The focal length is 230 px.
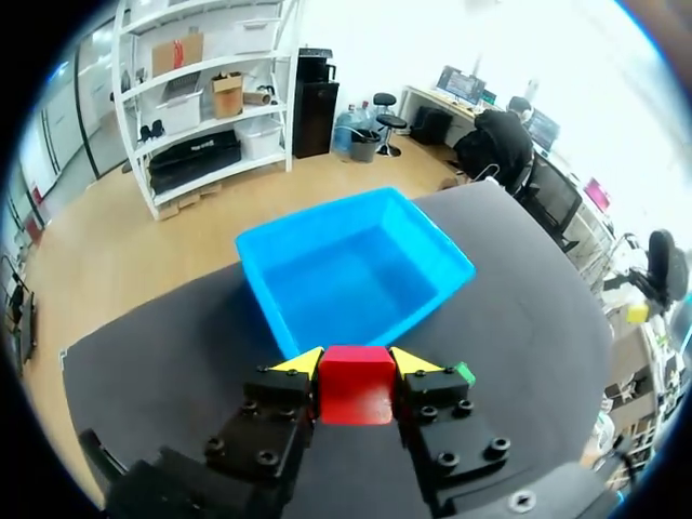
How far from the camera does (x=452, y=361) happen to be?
0.25 m

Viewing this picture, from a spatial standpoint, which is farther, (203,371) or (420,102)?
(420,102)

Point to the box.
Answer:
(324, 249)

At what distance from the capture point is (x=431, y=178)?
1.94 meters

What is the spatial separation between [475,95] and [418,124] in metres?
0.82

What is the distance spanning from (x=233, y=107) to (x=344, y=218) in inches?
50.60

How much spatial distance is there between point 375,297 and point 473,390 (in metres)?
0.18

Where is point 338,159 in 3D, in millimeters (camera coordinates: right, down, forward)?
(-152, -918, 1837)

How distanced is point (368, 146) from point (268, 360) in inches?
74.93

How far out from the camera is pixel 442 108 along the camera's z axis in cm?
214.4

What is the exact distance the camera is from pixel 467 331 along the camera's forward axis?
0.908ft

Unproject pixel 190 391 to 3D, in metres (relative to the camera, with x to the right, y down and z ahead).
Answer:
(-0.182, 0.140, 0.171)

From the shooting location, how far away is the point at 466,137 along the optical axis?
4.795 feet

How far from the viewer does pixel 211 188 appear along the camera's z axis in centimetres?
130.9

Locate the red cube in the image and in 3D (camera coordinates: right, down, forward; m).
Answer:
(355, 384), at (0.000, 0.050, 0.086)

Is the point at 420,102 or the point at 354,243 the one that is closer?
the point at 354,243

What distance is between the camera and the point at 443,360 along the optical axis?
0.25 metres

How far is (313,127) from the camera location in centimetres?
157.1

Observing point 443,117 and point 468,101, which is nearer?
point 468,101
